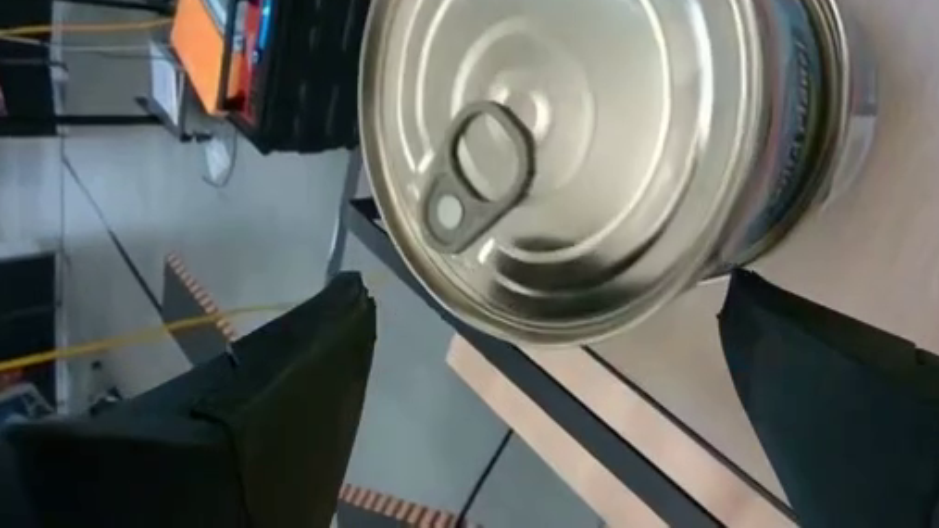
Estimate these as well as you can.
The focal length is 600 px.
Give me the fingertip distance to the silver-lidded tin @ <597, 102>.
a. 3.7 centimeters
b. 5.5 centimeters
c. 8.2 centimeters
a
